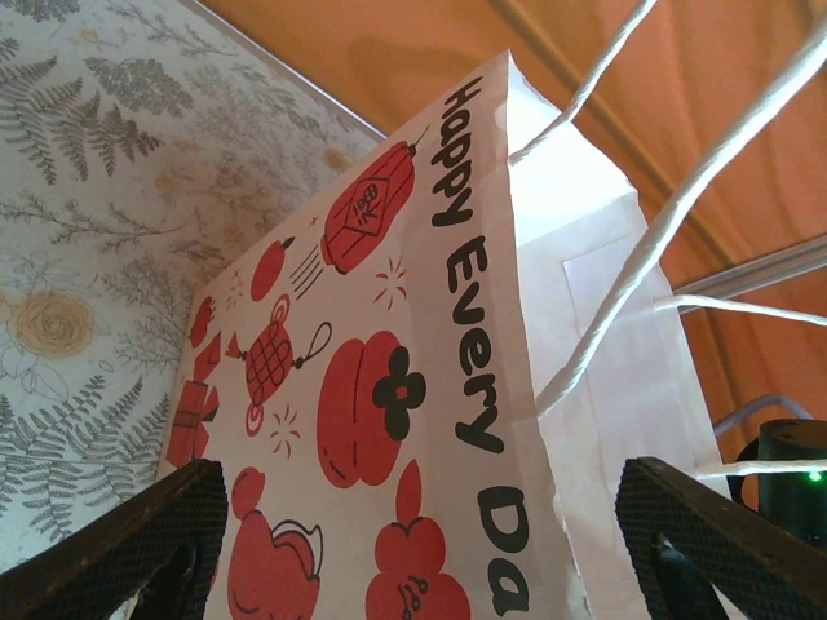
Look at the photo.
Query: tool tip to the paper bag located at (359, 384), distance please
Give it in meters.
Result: About 0.084m from the paper bag located at (359, 384).
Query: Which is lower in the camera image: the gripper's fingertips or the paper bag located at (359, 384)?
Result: In the camera image, the gripper's fingertips appear lower than the paper bag located at (359, 384).
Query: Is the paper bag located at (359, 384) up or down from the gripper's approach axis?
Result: It's down.
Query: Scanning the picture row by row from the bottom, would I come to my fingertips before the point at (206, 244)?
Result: Yes.
